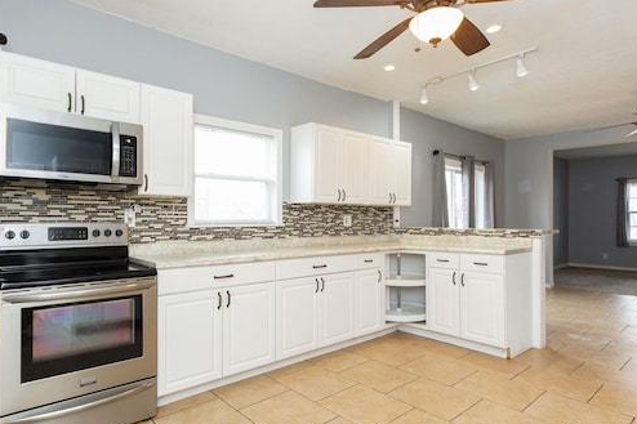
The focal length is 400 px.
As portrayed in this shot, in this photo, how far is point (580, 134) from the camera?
7.10 metres

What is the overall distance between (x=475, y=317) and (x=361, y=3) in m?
2.84

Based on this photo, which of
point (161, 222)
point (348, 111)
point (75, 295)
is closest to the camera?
point (75, 295)

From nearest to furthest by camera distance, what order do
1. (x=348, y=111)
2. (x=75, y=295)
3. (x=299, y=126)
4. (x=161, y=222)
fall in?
(x=75, y=295)
(x=161, y=222)
(x=299, y=126)
(x=348, y=111)

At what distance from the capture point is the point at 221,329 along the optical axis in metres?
2.69

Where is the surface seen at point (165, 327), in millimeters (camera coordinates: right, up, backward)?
(-957, -726, -2423)

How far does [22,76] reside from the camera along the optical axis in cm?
217

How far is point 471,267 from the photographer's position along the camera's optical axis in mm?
3784

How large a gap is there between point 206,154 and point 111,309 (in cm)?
167

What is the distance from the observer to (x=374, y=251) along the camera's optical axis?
3869mm

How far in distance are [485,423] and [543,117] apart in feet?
16.9

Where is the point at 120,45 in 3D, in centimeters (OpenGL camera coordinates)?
(-145, 122, -286)

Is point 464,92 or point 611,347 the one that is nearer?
point 611,347

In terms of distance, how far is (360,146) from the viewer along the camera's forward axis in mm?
4286

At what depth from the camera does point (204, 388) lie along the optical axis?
8.81 ft

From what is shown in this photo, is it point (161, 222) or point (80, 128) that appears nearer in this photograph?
point (80, 128)

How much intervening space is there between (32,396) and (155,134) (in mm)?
1713

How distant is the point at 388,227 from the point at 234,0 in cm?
328

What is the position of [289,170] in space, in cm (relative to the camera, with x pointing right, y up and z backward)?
(-30, 40, -398)

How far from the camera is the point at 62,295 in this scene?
6.36 feet

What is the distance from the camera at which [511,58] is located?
3932 millimetres

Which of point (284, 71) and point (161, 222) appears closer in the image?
point (161, 222)

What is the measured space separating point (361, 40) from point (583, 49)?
6.45ft
